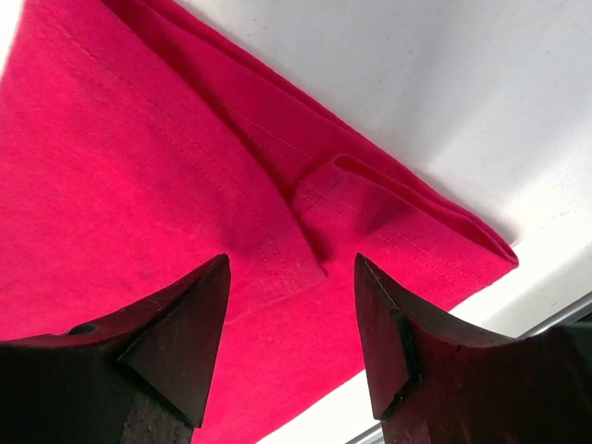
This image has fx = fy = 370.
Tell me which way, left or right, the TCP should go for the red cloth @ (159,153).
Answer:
Left.
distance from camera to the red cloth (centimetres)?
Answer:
13 cm.
